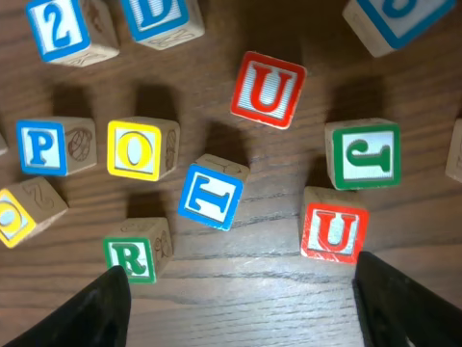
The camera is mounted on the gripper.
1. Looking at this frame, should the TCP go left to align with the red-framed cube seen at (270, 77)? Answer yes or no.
no
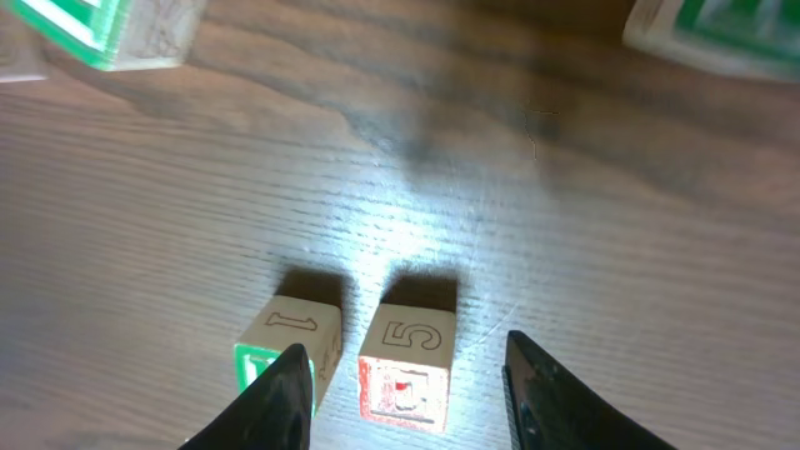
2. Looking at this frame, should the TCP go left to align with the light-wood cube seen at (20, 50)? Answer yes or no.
yes
